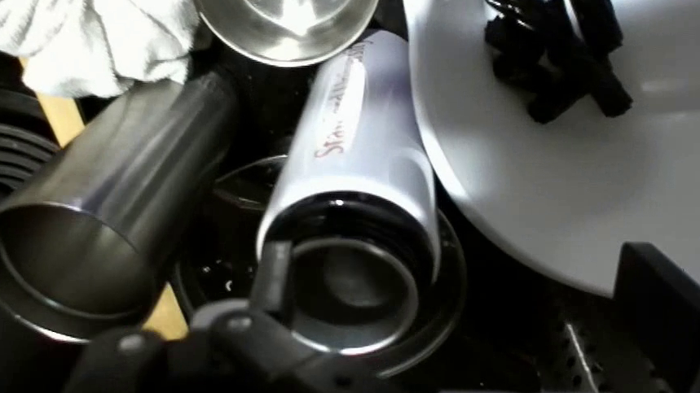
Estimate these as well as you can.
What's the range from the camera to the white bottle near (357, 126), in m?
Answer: 0.260 metres
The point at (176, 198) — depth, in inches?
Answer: 11.7 inches
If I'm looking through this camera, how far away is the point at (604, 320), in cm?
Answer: 38.6 centimetres
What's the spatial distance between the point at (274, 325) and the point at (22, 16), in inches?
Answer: 10.3 inches
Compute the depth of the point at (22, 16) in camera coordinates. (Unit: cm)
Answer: 29.6 centimetres
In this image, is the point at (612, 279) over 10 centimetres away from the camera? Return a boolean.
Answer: True
